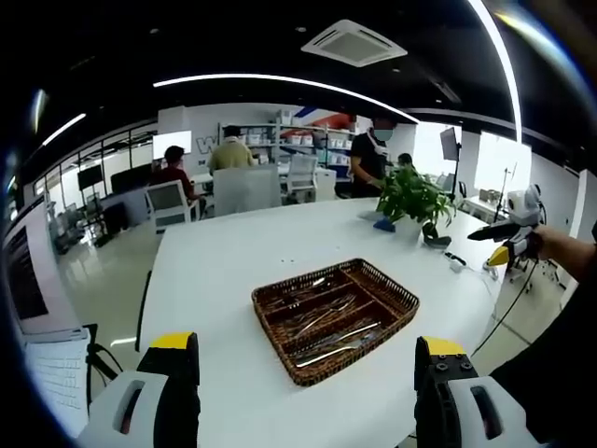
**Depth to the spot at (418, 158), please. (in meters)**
~4.638 meters

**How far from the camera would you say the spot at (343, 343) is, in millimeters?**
~380 millimeters

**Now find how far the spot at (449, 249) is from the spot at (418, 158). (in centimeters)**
~515.1 centimeters

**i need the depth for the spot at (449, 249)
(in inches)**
~31.0 inches

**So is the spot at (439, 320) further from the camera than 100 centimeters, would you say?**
No

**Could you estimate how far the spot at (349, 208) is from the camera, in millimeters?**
~1229 millimeters

